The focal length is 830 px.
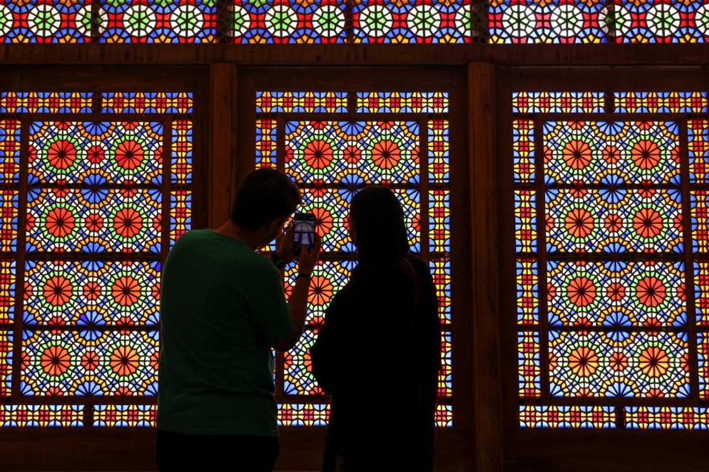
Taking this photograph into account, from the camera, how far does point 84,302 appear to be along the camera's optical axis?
3.60m

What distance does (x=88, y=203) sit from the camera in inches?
144

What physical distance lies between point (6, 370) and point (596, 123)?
2.79 meters

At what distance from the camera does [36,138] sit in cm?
368

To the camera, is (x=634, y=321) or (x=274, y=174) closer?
(x=274, y=174)

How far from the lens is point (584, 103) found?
373 cm

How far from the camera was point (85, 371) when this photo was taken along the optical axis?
11.7 feet

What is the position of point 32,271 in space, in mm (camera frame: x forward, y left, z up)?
(3611, 1393, -155)

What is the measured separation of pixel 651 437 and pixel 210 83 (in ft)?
8.02

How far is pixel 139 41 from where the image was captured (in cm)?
372

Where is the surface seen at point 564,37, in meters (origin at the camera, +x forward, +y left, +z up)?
(3.75, -0.95, 0.90)

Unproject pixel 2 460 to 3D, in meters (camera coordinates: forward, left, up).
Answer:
(3.53, 1.49, -0.95)

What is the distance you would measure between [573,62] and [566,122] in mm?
268

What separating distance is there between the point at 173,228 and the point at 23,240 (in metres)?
0.64

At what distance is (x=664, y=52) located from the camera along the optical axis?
372 centimetres

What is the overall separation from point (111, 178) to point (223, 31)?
2.68 feet

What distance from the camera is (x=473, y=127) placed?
3639 mm

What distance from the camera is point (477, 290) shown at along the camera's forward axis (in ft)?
11.7

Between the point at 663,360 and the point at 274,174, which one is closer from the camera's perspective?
the point at 274,174

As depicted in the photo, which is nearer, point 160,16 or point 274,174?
point 274,174

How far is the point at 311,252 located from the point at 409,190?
1533 mm
